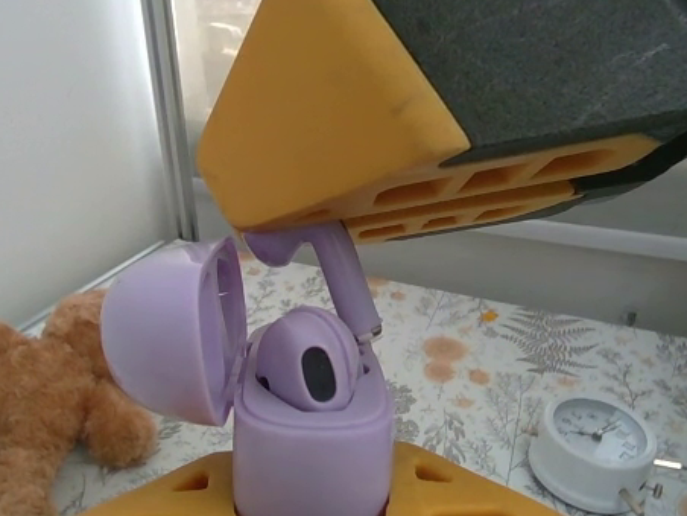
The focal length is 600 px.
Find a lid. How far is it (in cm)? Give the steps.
Position in the image: (174, 312)
Opposite edges: (163, 250), (187, 420)
Size in the image = √((187 − 163)² + (420 − 250)²) = 172 px
Real size ≈ 2.2 cm
Depth = focal length × real size ÷ size in the image = 600 × 2.2 ÷ 172 = 7.7 cm
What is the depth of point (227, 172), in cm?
9.1
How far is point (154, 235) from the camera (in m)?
0.96
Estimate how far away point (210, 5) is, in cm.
83.5
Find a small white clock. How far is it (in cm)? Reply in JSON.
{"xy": [593, 449], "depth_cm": 44.2}
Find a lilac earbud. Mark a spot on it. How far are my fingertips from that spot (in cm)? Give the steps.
Where the fingertips would meet: at (309, 483), depth ≈ 9.3 cm
Lilac earbud: at (309, 359), depth ≈ 7.1 cm
Forward = object depth − fingertip depth = 7.1 − 9.3 = -2.2 cm
Right of the fingertips ≈ -0.1 cm
Down from the fingertips ≈ -2.3 cm
Straight-line distance = √(forward² + right² + down²) = √((-2.2)² + (-0.1)² + (-2.3)²) = 3.2 cm
